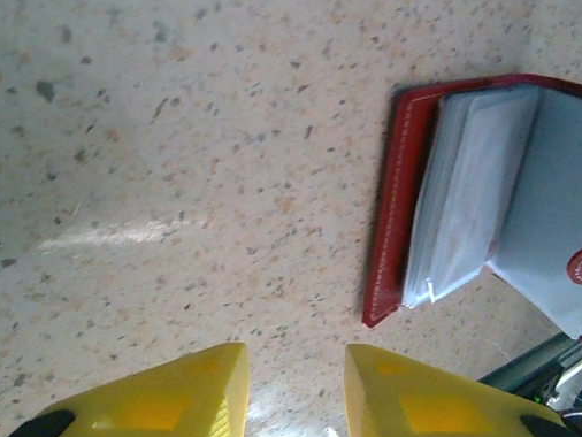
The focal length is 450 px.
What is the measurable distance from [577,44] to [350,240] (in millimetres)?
160

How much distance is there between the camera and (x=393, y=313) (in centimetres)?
22.2

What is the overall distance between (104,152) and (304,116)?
58mm

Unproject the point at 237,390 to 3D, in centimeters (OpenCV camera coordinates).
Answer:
(-1.0, 3.1, 8.3)

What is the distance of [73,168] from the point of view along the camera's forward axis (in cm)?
9.9

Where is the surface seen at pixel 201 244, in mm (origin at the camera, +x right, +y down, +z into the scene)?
(-26, 7, 131)

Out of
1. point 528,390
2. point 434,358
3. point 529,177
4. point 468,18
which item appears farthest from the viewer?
point 528,390

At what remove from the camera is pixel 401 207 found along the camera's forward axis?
0.17 metres

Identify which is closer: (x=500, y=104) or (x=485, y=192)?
(x=500, y=104)

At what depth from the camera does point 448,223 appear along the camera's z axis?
0.18m

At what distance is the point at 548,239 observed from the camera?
7.93 inches

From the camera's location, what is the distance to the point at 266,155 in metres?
0.13

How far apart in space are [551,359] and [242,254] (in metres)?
0.48

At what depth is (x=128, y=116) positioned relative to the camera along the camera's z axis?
0.334 feet

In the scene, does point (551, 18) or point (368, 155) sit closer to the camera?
point (368, 155)

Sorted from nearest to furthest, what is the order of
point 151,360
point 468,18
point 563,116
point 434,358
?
1. point 151,360
2. point 468,18
3. point 563,116
4. point 434,358

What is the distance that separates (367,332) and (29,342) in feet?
0.48

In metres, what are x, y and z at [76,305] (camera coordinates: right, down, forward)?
(-0.055, 0.022, 0.115)

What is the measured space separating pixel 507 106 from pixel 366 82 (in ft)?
0.23

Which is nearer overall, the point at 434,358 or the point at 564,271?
the point at 564,271

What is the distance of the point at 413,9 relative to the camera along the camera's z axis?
0.14 metres

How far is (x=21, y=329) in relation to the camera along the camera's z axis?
0.357 feet

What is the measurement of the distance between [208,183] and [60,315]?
0.166ft
